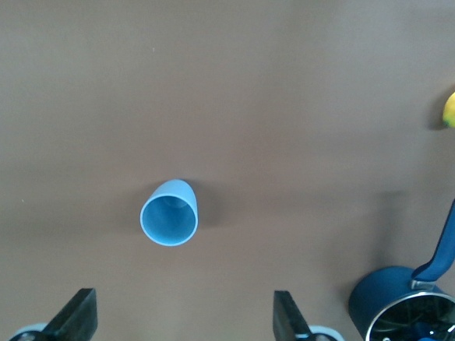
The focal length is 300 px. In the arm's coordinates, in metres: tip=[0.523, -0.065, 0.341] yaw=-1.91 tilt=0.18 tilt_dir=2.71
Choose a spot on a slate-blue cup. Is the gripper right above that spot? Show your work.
Slate-blue cup: pixel (168, 212)
Spot straight below the gripper: (201, 163)
Error right in the picture ~ -0.055 m
Error up in the picture ~ -0.077 m
Picture right, in the arm's axes = (cos(yaw), sin(yaw)) = (cos(-1.91), sin(-1.91)) = (-0.333, -0.943)
Picture up, in the arm's axes = (-sin(yaw), cos(yaw)) = (0.943, -0.333)
Move = error right * picture right + error up * picture up = -0.055 * (-0.333, -0.943) + (-0.077) * (0.943, -0.333) = (-0.054, 0.078) m
Goal = tip + move = (0.523, -0.065) + (-0.054, 0.078) = (0.469, 0.013) m
Distance to move = sqrt((-0.054)**2 + 0.078**2) = 0.095 m
Lined up (within 0.02 m)? 0.095 >= 0.02, so no
